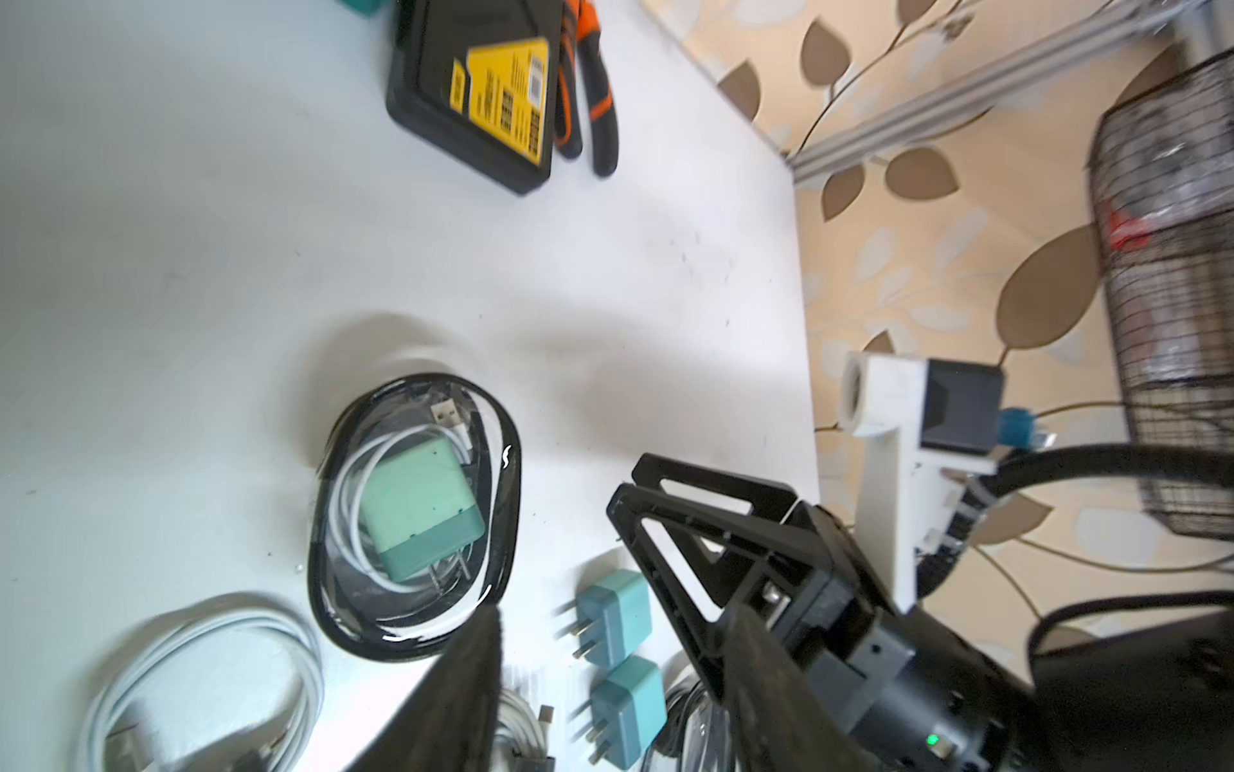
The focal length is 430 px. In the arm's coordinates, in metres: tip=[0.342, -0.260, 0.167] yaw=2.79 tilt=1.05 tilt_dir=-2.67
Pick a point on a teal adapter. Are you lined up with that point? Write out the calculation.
Teal adapter: at (417, 514)
Where the gripper would land, going straight down: (387, 566)
Offset right in the picture ~ 0.008 m
Offset up in the picture ~ 0.018 m
Picture right, in the arm's axes = (cos(yaw), sin(yaw)) = (cos(2.79), sin(2.79)) = (-0.939, 0.344)
Picture up, in the arm's axes = (-sin(yaw), cos(yaw)) = (-0.344, -0.939)
Move = offset right * picture right + offset up * picture up = 0.008 * (-0.939, 0.344) + 0.018 * (-0.344, -0.939) = (-0.014, -0.014) m
New position = tip + move = (0.342, -0.260) + (-0.014, -0.014) = (0.328, -0.274) m
Length of the move = sqrt((-0.014)**2 + (-0.014)**2) = 0.01980 m
Lined up (within 0.02 m)? 0.01980 < 0.02, so yes
